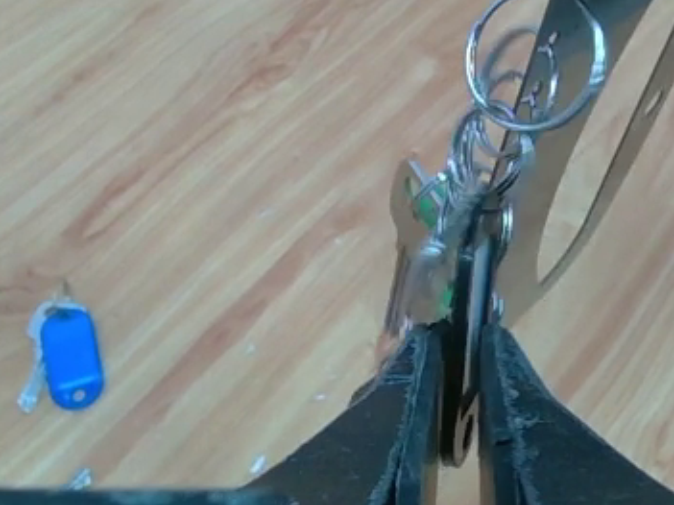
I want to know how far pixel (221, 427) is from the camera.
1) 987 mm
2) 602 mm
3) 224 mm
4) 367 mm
4
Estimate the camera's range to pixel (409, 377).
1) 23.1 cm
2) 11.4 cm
2
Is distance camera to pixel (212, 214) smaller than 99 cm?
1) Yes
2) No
1
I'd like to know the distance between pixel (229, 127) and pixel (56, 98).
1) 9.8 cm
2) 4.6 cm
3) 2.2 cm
1
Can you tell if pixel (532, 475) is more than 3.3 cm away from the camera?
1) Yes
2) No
1
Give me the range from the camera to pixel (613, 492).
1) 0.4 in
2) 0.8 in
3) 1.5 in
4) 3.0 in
4
